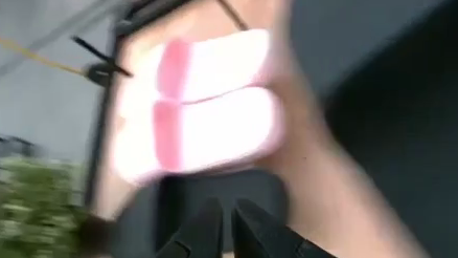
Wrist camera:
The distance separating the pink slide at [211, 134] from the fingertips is 10.9 in.
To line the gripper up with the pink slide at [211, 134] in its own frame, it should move 0.4 in right and 2.4 in down.
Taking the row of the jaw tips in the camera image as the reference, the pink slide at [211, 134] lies above it.
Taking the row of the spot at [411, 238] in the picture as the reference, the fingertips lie above it.
